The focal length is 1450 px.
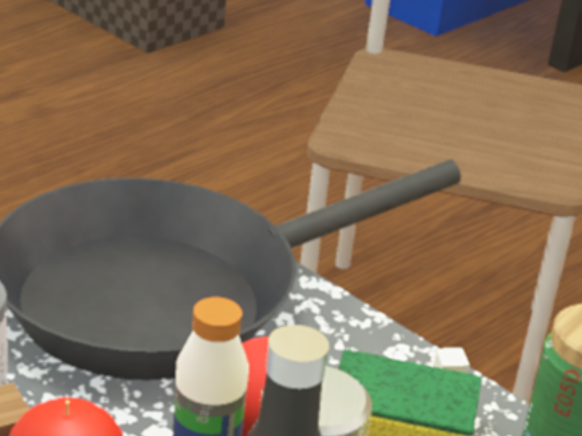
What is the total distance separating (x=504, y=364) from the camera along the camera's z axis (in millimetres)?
2624

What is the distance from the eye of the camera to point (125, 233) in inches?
47.51

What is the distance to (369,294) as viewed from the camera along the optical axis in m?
2.77

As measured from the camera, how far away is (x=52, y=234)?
1.17 m

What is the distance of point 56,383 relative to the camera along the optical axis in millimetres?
1038

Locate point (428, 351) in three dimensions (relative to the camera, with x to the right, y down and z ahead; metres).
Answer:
(0.105, 0.103, 1.119)

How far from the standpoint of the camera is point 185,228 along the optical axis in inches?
47.51

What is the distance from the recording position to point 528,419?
94.3 centimetres

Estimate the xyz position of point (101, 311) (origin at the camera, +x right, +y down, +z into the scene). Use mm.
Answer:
(-146, 73, 1113)

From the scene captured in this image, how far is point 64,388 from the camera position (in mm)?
1035

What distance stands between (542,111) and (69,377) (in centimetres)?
155.6

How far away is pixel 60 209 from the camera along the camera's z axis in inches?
46.49

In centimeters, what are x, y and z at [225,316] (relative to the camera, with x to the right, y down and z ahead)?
(-4.0, 6.1, 89.4)
